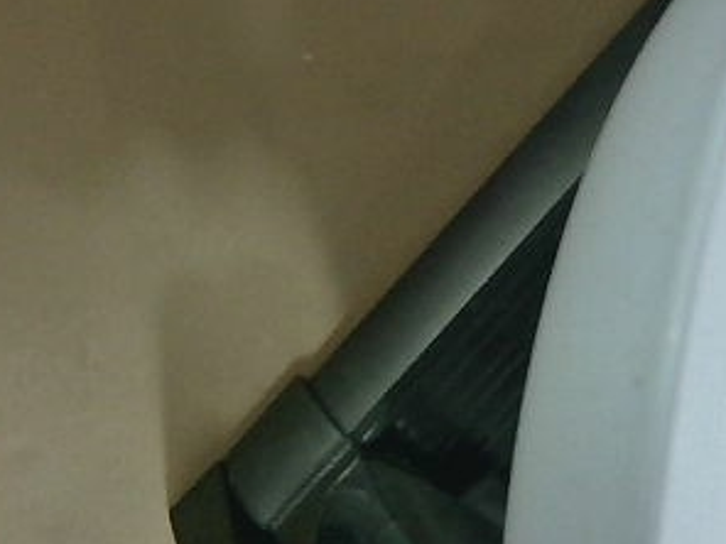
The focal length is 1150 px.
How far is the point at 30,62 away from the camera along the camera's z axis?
20.2 cm

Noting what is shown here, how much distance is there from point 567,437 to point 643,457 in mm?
10

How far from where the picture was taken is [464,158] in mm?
234

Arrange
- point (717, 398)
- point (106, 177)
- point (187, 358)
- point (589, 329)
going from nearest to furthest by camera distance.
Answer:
1. point (589, 329)
2. point (717, 398)
3. point (106, 177)
4. point (187, 358)

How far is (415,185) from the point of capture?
9.22 inches

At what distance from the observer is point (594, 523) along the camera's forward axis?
111 millimetres

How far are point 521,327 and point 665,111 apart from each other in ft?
0.37

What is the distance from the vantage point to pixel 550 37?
227 millimetres

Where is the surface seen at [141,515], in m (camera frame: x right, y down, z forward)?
(-0.047, 0.052, 0.252)

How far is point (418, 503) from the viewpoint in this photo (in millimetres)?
232

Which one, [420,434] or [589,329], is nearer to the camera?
[589,329]

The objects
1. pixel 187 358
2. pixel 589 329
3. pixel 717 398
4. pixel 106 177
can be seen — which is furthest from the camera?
pixel 187 358

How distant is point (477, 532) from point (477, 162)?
7.6 centimetres

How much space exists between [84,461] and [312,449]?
1.91 inches

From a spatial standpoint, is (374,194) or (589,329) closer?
(589,329)

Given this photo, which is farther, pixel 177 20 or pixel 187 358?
pixel 187 358

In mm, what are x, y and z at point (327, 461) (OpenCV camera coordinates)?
(-7, 37, 228)

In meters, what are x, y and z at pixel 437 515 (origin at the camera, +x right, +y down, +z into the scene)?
(0.015, 0.049, 0.234)

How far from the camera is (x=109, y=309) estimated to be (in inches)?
8.97

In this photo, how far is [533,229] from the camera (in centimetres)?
22.2

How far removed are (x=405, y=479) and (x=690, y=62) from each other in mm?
129

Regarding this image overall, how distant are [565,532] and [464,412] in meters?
0.12

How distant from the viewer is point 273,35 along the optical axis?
0.693 ft
